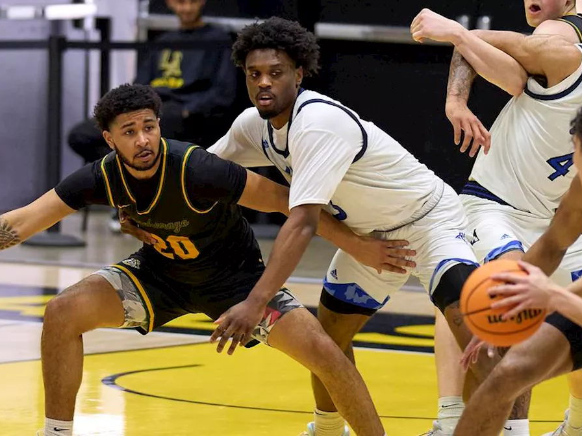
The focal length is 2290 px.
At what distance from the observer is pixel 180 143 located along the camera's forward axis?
875 cm

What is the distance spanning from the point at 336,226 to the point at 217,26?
40.3 ft

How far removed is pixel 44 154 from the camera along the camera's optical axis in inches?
1006

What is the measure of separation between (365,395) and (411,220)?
804 millimetres

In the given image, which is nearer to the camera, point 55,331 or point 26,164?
point 55,331

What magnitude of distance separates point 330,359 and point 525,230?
1.22 meters

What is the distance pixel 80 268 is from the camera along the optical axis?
1761 centimetres

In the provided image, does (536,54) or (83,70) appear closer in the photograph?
(536,54)

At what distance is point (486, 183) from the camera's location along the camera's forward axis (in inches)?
366

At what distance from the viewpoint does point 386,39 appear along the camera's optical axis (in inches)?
816

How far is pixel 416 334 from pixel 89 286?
17.7 feet

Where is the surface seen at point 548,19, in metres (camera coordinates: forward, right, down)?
(9.55, 1.07, -0.83)

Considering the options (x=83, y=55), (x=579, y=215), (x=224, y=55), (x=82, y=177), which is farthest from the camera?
(x=83, y=55)

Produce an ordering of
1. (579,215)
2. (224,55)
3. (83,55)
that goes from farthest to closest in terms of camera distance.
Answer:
(83,55)
(224,55)
(579,215)

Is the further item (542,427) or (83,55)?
(83,55)

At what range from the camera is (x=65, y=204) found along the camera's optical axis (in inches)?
343

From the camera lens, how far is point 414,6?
67.2 feet

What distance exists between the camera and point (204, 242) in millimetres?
8863

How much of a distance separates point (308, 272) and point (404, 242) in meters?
9.46

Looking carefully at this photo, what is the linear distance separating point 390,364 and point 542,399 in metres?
1.35

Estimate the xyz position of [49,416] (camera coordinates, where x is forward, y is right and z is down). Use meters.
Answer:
(8.36, -0.88, 0.73)

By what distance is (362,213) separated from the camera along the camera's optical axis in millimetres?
8721

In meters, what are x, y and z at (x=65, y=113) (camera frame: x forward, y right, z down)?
(26.81, -2.64, -1.22)
